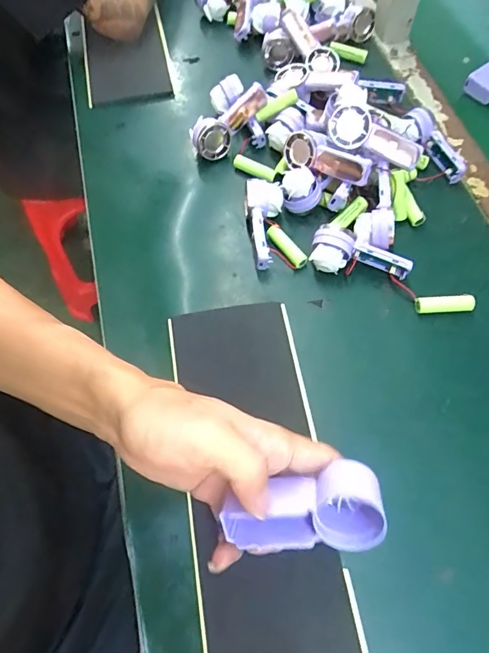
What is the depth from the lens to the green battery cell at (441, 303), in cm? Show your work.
Opposite edges: (414, 306), (476, 303)
Physical size across the view: about 5.7 cm
Apparent size = sqrt((476 - 414)^2 + (306 - 303)^2) = 62 px
Focal length: about 440 px
Distance from the camera = focal length * physical size / apparent size = 440 * 5.7 / 62 = 40.5 cm
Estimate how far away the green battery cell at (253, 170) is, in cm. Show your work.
Opposite edges: (233, 160), (274, 178)
Physical size across the view: about 5.1 cm
Apparent size = sqrt((274 - 233)^2 + (178 - 160)^2) = 45 px
Distance from the camera = focal length * physical size / apparent size = 440 * 5.1 / 45 = 49.9 cm
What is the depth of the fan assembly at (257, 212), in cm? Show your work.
Opposite edges: (264, 180), (264, 271)
Physical size across the view: about 9.2 cm
Apparent size = 271 - 180 = 91 px
Distance from the camera = focal length * physical size / apparent size = 440 * 9.2 / 91 = 44.5 cm
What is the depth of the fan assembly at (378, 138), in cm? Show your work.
Opposite edges: (329, 119), (423, 150)
Physical size across the view: about 9.9 cm
Apparent size = sqrt((423 - 329)^2 + (150 - 119)^2) = 99 px
Distance from the camera = focal length * physical size / apparent size = 440 * 9.9 / 99 = 44.0 cm
